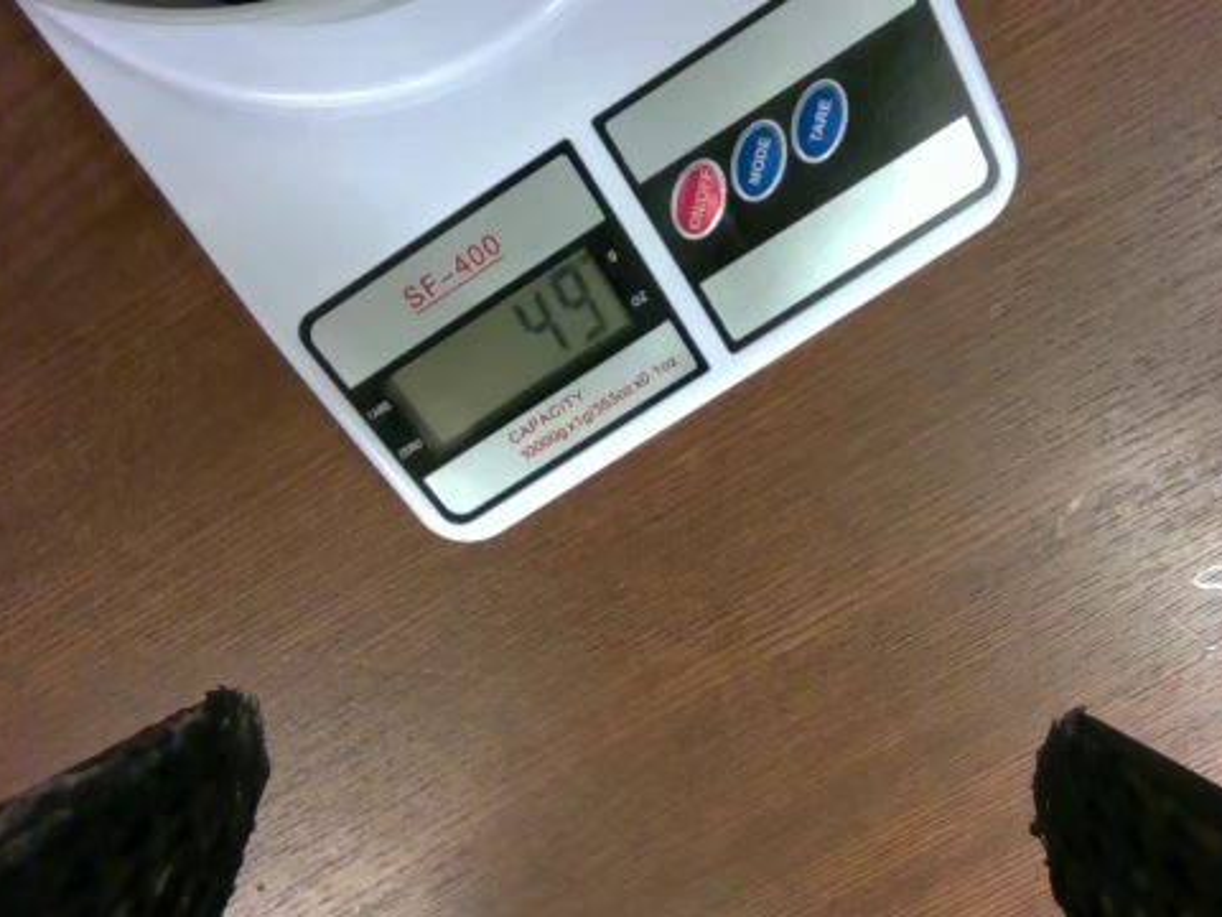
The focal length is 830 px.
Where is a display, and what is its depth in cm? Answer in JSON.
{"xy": [548, 327], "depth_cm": 17.5}
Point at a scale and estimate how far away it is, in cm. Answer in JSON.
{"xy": [538, 205], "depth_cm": 16.7}
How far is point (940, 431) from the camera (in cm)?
20.5
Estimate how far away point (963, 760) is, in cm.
22.8
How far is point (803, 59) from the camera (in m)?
0.163
